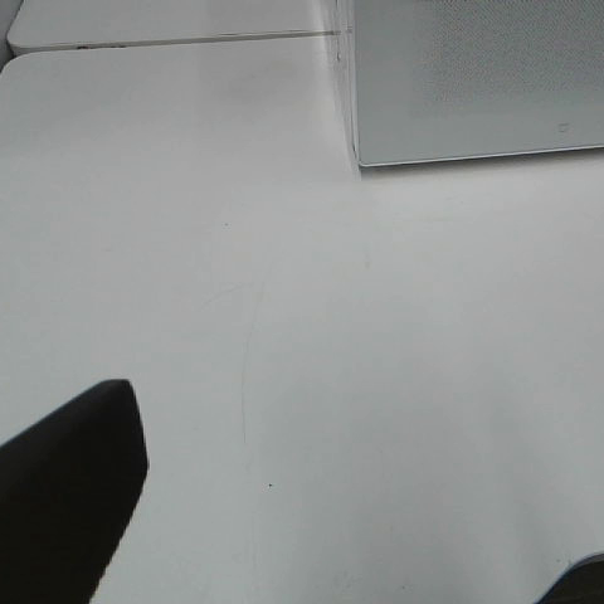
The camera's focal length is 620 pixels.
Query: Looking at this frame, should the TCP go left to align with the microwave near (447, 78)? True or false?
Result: False.
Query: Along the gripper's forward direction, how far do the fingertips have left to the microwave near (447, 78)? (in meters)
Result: 0.389
